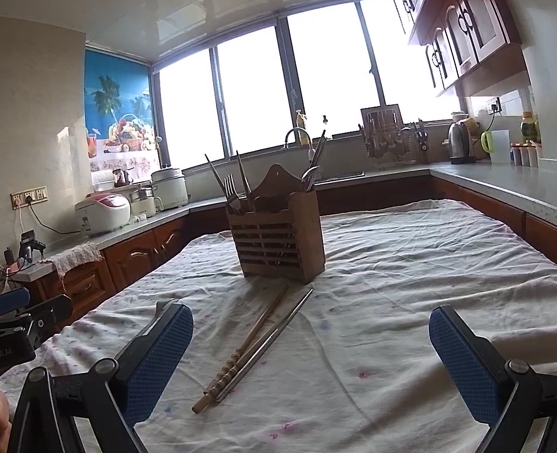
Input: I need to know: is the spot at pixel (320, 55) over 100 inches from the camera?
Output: No
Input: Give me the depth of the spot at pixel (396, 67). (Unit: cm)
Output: 182.4 centimetres
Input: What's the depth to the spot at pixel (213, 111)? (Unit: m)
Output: 2.351 metres
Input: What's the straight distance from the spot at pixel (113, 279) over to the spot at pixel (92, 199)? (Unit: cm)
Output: 54.2 centimetres
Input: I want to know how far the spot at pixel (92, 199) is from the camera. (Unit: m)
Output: 1.358 metres
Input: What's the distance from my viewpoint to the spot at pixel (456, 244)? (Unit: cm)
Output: 41.4 centimetres
